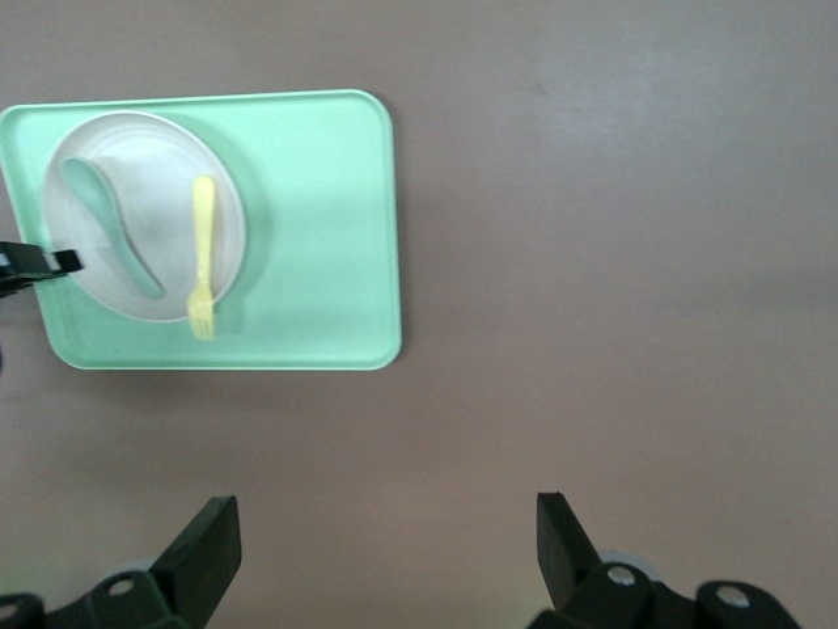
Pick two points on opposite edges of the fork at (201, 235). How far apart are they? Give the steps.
Actual span ≈ 16.2 cm
Endpoints: (200, 338), (202, 174)
Apparent span = sqrt((202 - 200)^2 + (338 - 174)^2) = 164 px
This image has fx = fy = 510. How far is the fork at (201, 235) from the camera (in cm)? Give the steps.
Depth = focal length * actual span / apparent span = 510 * 16.2 / 164 = 50.4 cm
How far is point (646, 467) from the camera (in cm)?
53.8
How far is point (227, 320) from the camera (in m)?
0.525
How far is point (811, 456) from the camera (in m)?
0.519
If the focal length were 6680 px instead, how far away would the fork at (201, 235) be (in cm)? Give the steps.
Depth = focal length * actual span / apparent span = 6680 * 16.2 / 164 = 659.9 cm
